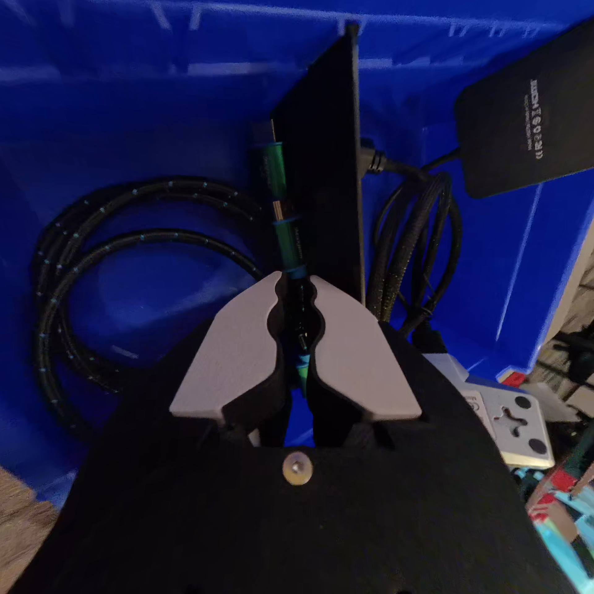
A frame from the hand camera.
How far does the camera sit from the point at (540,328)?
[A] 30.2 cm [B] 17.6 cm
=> [B]
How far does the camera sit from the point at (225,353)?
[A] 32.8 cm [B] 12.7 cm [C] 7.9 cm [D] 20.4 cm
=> [C]
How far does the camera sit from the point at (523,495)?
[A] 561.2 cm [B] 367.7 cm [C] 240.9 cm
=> [C]
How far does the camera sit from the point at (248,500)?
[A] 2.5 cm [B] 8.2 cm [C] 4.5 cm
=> [C]
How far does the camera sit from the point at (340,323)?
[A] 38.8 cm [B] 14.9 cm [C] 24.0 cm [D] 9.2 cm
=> [D]
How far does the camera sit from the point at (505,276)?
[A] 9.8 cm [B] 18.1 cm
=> [B]
